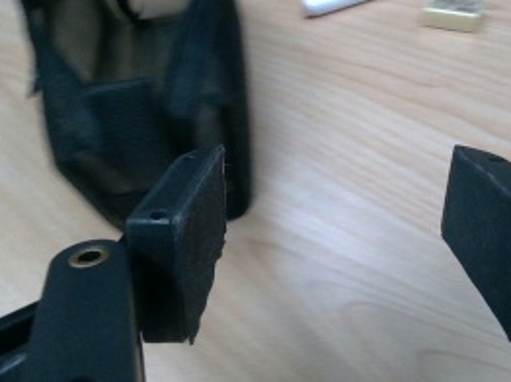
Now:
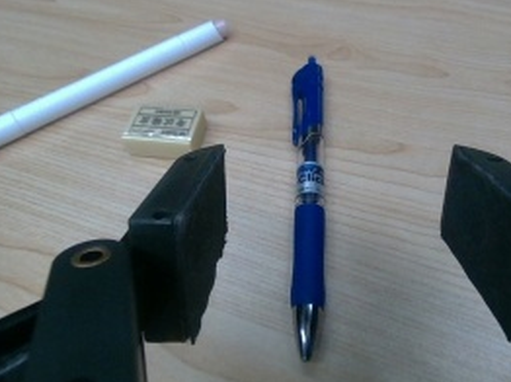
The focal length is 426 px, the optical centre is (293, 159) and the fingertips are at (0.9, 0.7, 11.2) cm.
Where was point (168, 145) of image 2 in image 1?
[459, 18]
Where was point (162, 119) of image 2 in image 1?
[455, 1]
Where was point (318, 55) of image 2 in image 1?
out of view
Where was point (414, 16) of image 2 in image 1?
out of view
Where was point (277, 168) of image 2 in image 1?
out of view
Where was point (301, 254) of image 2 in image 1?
out of view
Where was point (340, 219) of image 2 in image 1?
out of view
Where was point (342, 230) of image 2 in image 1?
out of view
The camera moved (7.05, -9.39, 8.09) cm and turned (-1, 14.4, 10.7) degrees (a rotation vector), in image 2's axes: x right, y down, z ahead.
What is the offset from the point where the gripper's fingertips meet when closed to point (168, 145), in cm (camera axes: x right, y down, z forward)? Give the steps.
Same point in image 1: (459, 18)
Lens distortion: small
Corrected for the turn = (459, 18) rotated by (1, -14.4, -10.7) degrees = (318, 0)
Disparity in x = 318 − 168 = 150 px
Pixels from centre = 318 − 293 = 25 px
Depth = (focal length × move right − pixels from centre × move ahead) ÷ disparity = (426 × 7.05 − 25 × 8.09) ÷ 150 = (3003.3 − 202.25) ÷ 150 = 2801.05 ÷ 150 = 18.7 cm
Right of the camera = (x − centre x) × depth ÷ focal length = (168 − 293) × 18.7 ÷ 426 = -5.5 cm
Down from the camera = (y − centre y) × depth ÷ focal length = (145 − 159) × 18.7 ÷ 426 = -0.6 cm
From the fingertips = (right, down, depth) − fingertips = (-5.5, -0.6, 18.7) − (0.9, 0.7, 11.2) = (-6.4, -1.3, 7.5) cm
Between the fingers? no
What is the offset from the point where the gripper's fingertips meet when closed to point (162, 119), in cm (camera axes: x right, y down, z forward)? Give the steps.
Same point in image 1: (455, 1)
Lens distortion: small
Corrected for the turn = (455, 1) rotated by (1, -14.4, -10.7) degrees = (312, -16)
Disparity in x = 312 − 162 = 150 px
Pixels from centre = 312 − 293 = 19 px
Depth = (focal length × move right − pixels from centre × move ahead) ÷ disparity = (426 × 7.05 − 19 × 8.09) ÷ 150 = (3003.3 − 153.71) ÷ 150 = 2849.59 ÷ 150 = 19.0 cm
Right of the camera = (x − centre x) × depth ÷ focal length = (162 − 293) × 19.0 ÷ 426 = -5.8 cm
Down from the camera = (y − centre y) × depth ÷ focal length = (119 − 159) × 19.0 ÷ 426 = -1.8 cm
From the fingertips = (right, down, depth) − fingertips = (-5.8, -1.8, 19.0) − (0.9, 0.7, 11.2) = (-6.7, -2.5, 7.8) cm
Between the fingers? no
